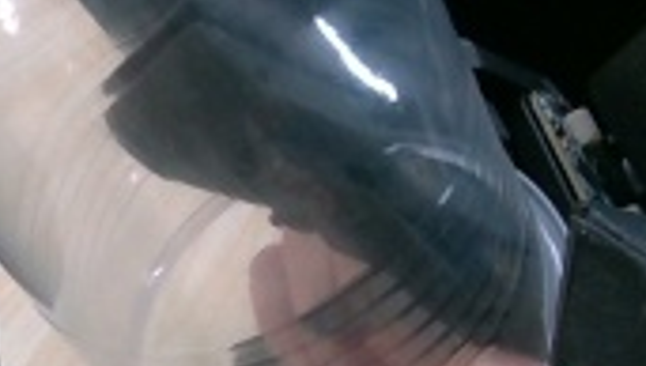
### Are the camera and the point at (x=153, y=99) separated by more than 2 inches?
yes

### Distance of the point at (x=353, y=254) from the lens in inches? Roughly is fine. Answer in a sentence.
The photo places the point at (x=353, y=254) at a depth of 4 inches.

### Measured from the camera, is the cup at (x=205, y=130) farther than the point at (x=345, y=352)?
no

